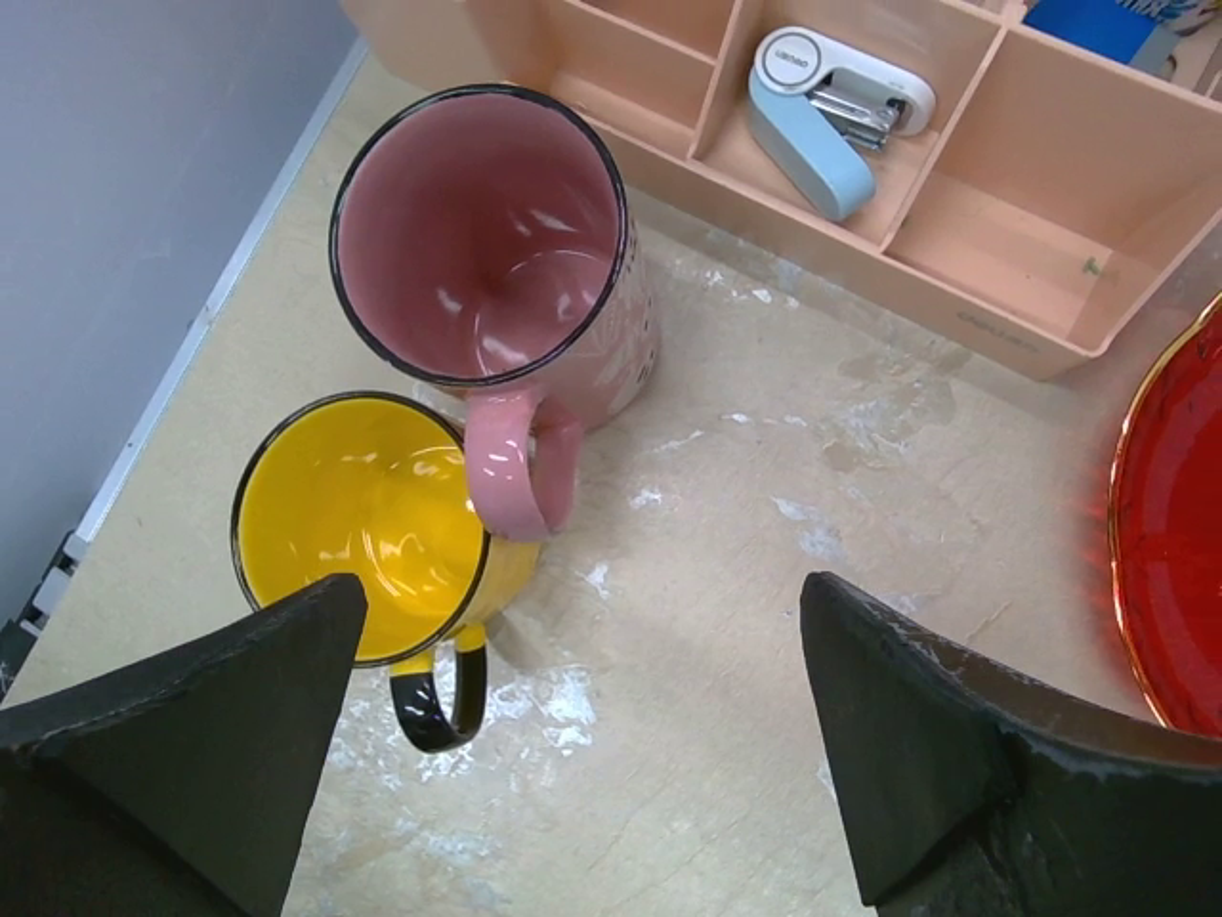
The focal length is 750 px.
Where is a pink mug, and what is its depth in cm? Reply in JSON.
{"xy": [489, 268], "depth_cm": 29.9}
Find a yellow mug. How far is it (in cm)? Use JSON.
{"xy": [354, 488], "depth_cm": 29.7}
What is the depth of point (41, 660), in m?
0.34
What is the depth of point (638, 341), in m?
0.26
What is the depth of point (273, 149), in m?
0.37
